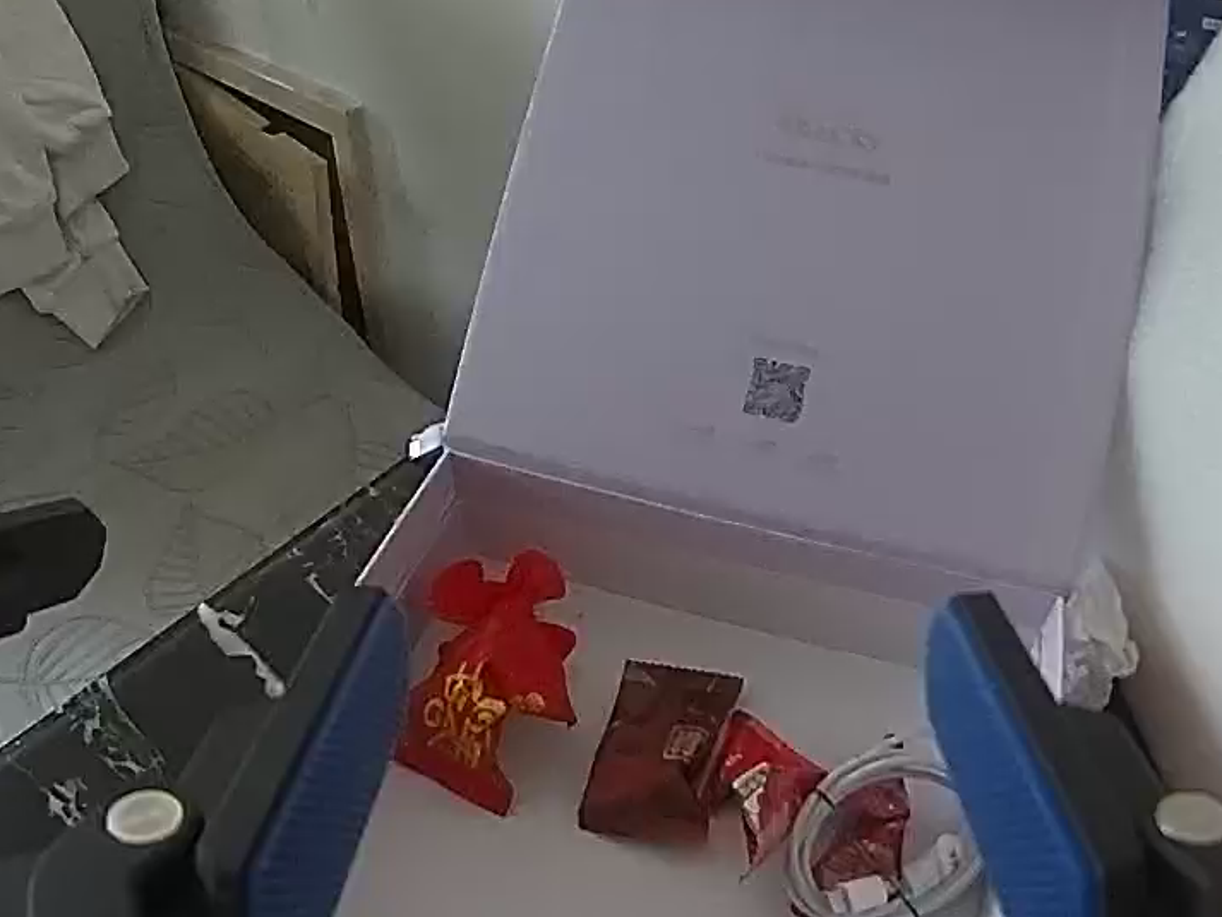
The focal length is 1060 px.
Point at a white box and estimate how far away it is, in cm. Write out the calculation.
Location: (856, 59)
Edges: (445, 428), (1058, 592)
Size in pixels = sqrt((1058 - 445)^2 + (592 - 428)^2) = 635 px
Actual size ≈ 21.8 cm
Depth = focal length * actual size / size in pixels = 1060 * 21.8 / 635 = 36.4 cm
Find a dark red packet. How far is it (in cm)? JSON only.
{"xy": [655, 763], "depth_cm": 31.8}
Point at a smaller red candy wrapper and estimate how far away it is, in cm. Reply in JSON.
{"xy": [770, 779], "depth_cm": 30.2}
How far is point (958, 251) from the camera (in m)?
0.340
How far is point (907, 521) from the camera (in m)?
0.331
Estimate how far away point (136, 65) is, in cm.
85.4
